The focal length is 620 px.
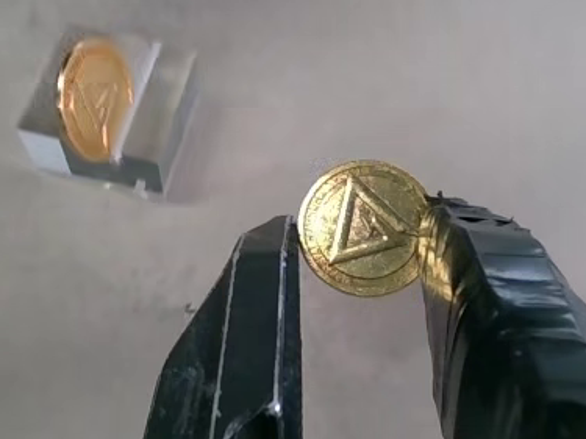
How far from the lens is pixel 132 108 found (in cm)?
13.0

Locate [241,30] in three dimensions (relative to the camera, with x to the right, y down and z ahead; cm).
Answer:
(-1.4, -5.0, 16.1)

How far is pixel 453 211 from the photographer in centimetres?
9.1

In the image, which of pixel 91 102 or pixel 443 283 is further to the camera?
pixel 91 102

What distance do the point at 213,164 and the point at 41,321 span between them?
5.0 cm

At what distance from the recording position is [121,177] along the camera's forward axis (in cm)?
13.6

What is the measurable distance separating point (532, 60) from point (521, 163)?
0.111 ft

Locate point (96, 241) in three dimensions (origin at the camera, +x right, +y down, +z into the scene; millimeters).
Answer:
(-43, 5, 135)

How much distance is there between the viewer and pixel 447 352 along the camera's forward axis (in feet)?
0.261

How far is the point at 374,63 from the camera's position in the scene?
0.528 feet

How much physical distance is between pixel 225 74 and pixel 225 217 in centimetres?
4.0

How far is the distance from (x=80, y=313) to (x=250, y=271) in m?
0.064

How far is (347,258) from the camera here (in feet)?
0.321

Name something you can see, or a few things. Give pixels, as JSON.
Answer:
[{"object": "small clear plastic case", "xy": [110, 113]}]

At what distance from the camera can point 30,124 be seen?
125mm

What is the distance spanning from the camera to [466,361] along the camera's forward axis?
72 millimetres

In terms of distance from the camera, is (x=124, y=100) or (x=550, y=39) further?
(x=550, y=39)

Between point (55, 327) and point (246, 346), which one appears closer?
point (246, 346)
